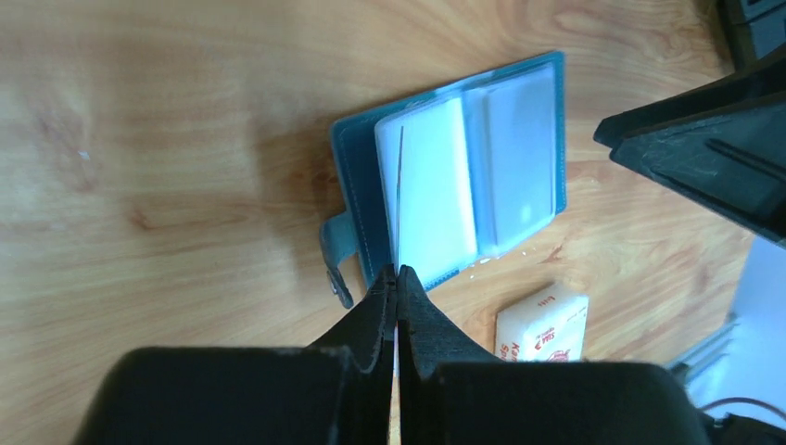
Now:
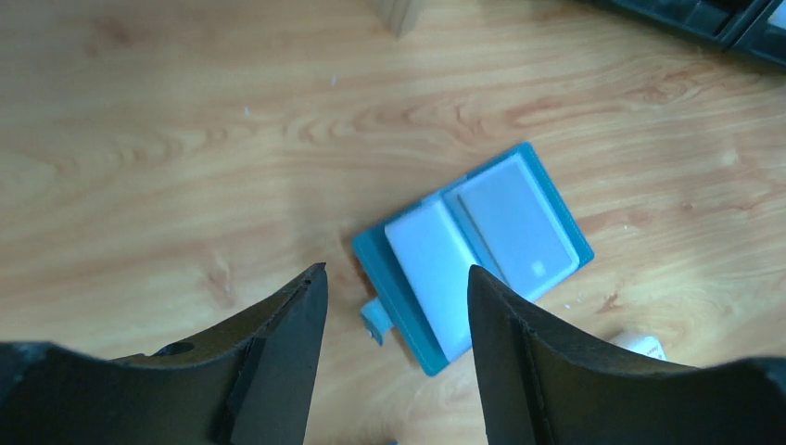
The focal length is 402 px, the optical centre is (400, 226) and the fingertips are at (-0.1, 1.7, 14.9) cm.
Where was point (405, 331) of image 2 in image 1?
[366, 260]
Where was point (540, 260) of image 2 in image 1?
[530, 204]
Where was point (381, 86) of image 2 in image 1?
out of view
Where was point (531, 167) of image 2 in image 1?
[556, 86]
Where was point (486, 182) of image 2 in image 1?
[518, 90]
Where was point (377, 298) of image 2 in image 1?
[344, 215]
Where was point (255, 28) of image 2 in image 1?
out of view
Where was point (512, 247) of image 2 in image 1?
[512, 183]
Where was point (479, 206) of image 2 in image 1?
[501, 119]
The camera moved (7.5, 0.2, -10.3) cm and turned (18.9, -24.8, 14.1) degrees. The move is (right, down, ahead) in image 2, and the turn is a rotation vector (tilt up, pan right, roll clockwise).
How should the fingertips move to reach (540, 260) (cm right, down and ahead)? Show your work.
Same point in image 1: (530, 204)
Lens distortion: small
With the camera's turn undone = (530, 204) rotated by (-18.9, 24.8, -14.1) degrees = (784, 285)
Disparity in x = 784 - 540 = 244 px
Pixels from centre = 784 - 400 = 384 px
Depth = (focal length × move right - pixels from centre × move ahead) / disparity = (402 × 7.5 - 384 × (-10.3)) / 244 = (3015 - (-3955.2)) / 244 = 6970.2 / 244 = 28.6 cm
Right of the camera = (x - centre x) × depth / focal length = (540 - 400) × 28.6 / 402 = 10.0 cm
Down from the camera = (y - centre y) × depth / focal length = (260 - 226) × 28.6 / 402 = 2.4 cm
Offset = (right, down, depth) - fingertips = (10.0, 2.4, 28.6) - (-0.1, 1.7, 14.9) = (10.1, 0.7, 13.7) cm
Between the fingers? no
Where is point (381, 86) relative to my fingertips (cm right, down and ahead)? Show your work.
Same point in image 1: out of view, so can't triangulate
Depth ≈ 29.3 cm
Right of the camera = (x - centre x) × depth / focal length = (381 - 400) × 29.3 / 402 = -1.4 cm
Down from the camera = (y - centre y) × depth / focal length = (86 - 226) × 29.3 / 402 = -10.2 cm
Offset = (right, down, depth) - fingertips = (-1.4, -10.2, 29.3) - (-0.1, 1.7, 14.9) = (-1.3, -11.9, 14.4) cm
Between the fingers? no
